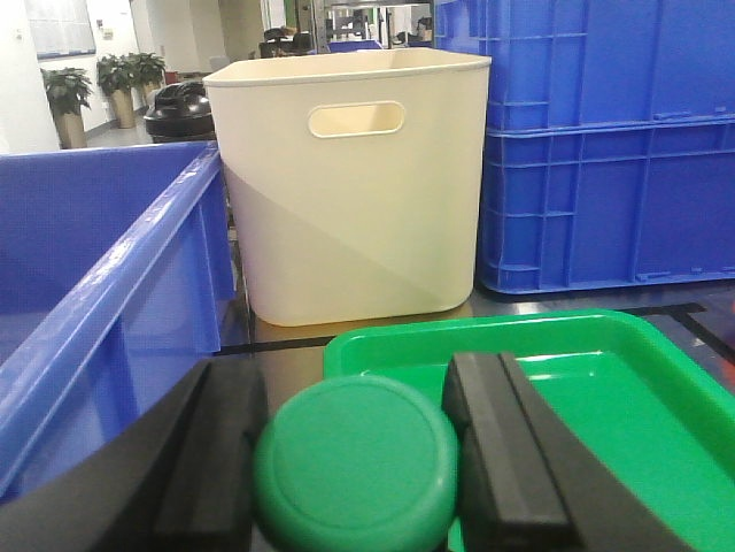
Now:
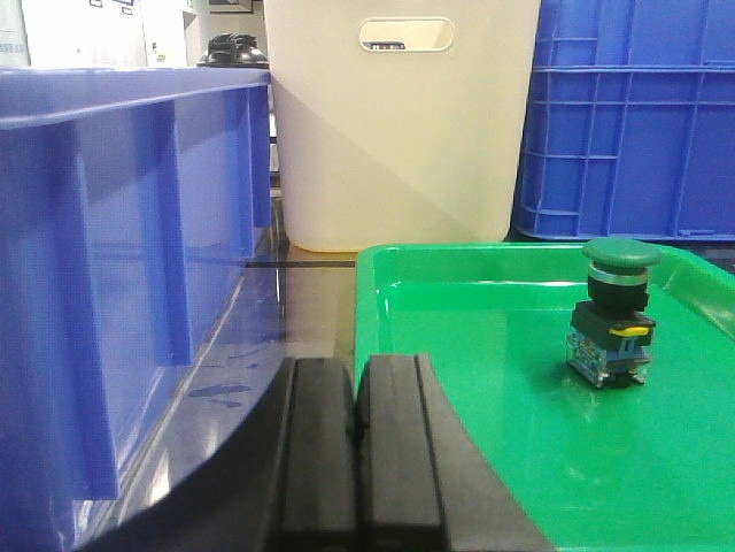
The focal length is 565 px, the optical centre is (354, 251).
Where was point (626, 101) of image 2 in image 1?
[580, 160]
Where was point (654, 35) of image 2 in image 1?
[604, 94]
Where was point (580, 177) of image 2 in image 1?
[539, 234]
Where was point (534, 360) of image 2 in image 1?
hidden
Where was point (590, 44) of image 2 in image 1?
[541, 108]
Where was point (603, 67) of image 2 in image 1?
[555, 129]
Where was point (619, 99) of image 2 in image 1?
[573, 158]
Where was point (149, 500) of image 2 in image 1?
out of view
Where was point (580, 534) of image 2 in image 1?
out of view
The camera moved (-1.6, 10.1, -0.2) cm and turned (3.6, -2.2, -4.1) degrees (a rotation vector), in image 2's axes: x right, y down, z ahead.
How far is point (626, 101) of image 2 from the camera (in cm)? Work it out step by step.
In image 1: (580, 160)
Lens distortion: small
Without the rotation = (580, 160) rotated by (-3.6, 2.2, 4.1) degrees = (609, 212)
Disparity in y = 212 - 101 = 111 px
Pixels from centre = 212 - 251 = -39 px
Depth = (focal length * move down - pixels from centre * move ahead) / disparity = (565 * 10.1 - (-39) * (-0.2)) / 111 = (5706.5 - 7.8) / 111 = 5698.7 / 111 = 51.3 cm
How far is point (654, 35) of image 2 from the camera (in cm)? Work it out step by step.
In image 1: (604, 94)
Lens distortion: small
Without the rotation = (604, 94) rotated by (-3.6, 2.2, 4.1) degrees = (636, 148)
Disparity in y = 148 - 35 = 113 px
Pixels from centre = 148 - 251 = -103 px
Depth = (focal length * move down - pixels from centre * move ahead) / disparity = (565 * 10.1 - (-103) * (-0.2)) / 113 = (5706.5 - 20.6) / 113 = 5685.9 / 113 = 50.3 cm
